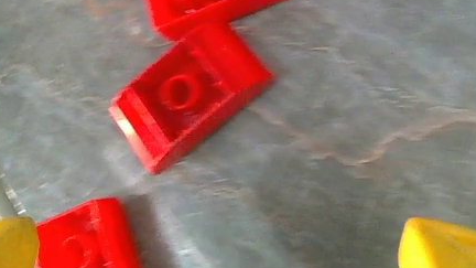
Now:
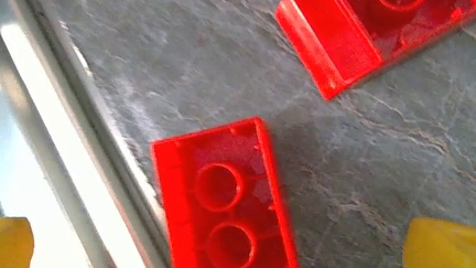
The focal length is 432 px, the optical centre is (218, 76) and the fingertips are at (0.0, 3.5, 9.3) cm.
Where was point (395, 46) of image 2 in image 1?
[179, 135]
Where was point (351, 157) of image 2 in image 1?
[183, 214]
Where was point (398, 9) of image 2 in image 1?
[178, 107]
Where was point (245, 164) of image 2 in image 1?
[94, 234]
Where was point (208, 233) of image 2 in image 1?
out of view
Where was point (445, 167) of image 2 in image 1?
[248, 211]
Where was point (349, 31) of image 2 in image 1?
[151, 127]
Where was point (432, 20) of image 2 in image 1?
[203, 111]
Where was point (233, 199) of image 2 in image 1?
[85, 261]
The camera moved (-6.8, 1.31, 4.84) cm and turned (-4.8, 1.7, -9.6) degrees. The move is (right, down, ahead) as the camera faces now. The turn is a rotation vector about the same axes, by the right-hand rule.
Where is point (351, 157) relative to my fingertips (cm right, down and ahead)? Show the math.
Match in image 1: (183, 214)
Lens distortion: small
With the camera's turn undone = (183, 214) rotated by (4.8, -1.7, 9.6) degrees = (152, 167)
Parallax in x = 152 − 351 = -199 px
Pixels from centre = 152 − 218 = -66 px
Depth = (focal length × move right − pixels from centre × move ahead) ÷ parallax = (432 × (-6.8) − (-66) × 4.84) ÷ (-199) = (-2937.6 − (-319.44)) ÷ (-199) = -2618.16 ÷ (-199) = 13.2 cm
Right of the camera = (x − centre x) × depth ÷ focal length = (351 − 218) × 13.2 ÷ 432 = 4.1 cm
Down from the camera = (y − centre y) × depth ÷ focal length = (157 − 76) × 13.2 ÷ 432 = 2.5 cm
From the fingertips = (right, down, depth) − fingertips = (4.1, 2.5, 13.2) − (0.0, 3.5, 9.3) = (4.1, -1.0, 3.9) cm
Between the fingers? no
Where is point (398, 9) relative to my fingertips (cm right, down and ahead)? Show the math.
Match in image 1: (178, 107)
Lens distortion: small
With the camera's turn undone = (178, 107) rotated by (4.8, -1.7, 9.6) degrees = (164, 63)
Parallax in x = 164 − 398 = -234 px
Pixels from centre = 164 − 218 = -54 px
Depth = (focal length × move right − pixels from centre × move ahead) ÷ parallax = (432 × (-6.8) − (-54) × 4.84) ÷ (-234) = (-2937.6 − (-261.36)) ÷ (-234) = -2676.24 ÷ (-234) = 11.4 cm
Right of the camera = (x − centre x) × depth ÷ focal length = (398 − 218) × 11.4 ÷ 432 = 4.8 cm
Down from the camera = (y − centre y) × depth ÷ focal length = (9 − 76) × 11.4 ÷ 432 = -1.8 cm
From the fingertips = (right, down, depth) − fingertips = (4.8, -1.8, 11.4) − (0.0, 3.5, 9.3) = (4.8, -5.3, 2.1) cm
Between the fingers? no
